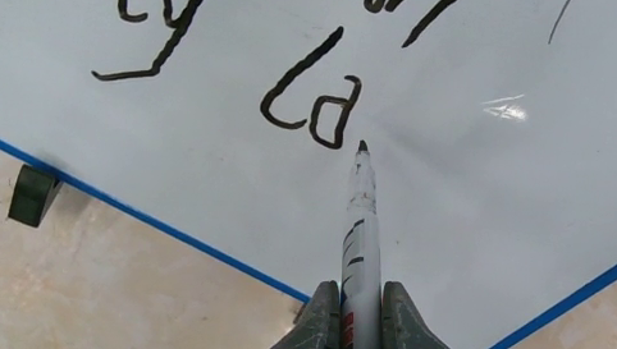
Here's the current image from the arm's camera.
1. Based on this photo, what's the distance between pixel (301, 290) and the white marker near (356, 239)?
13.1 cm
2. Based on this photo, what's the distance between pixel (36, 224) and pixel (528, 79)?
21.6 cm
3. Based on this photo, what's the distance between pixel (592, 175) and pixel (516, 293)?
7.2 cm
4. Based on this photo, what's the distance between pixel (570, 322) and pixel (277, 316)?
17.6 cm
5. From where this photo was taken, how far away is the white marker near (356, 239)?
14.4 cm
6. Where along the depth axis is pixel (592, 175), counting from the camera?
17.1 cm
